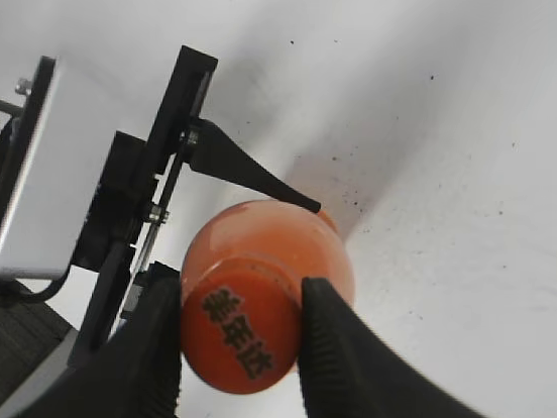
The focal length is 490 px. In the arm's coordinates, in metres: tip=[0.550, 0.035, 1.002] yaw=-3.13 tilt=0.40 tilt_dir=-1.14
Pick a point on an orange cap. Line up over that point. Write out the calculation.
Orange cap: pixel (243, 333)
Going straight down, the gripper lands at: (242, 318)
Gap right in the image ≈ 0.001 m
Gap up in the image ≈ -0.002 m
Image right, in the arm's axes = (cos(yaw), sin(yaw)) = (cos(-3.13), sin(-3.13)) = (-1.000, -0.012)
Image up, in the arm's axes = (-sin(yaw), cos(yaw)) = (0.012, -1.000)
Move = gap right × image right + gap up × image up = 0.001 × (-1.000, -0.012) + (-0.002) × (0.012, -1.000) = (-0.001, 0.002) m
Target = tip + move = (0.550, 0.035) + (-0.001, 0.002) = (0.549, 0.037) m
Length of the move = √((-0.001)² + 0.002²) = 0.002 m
Lined up before moving (within 0.02 m)? 0.002 < 0.02, so yes
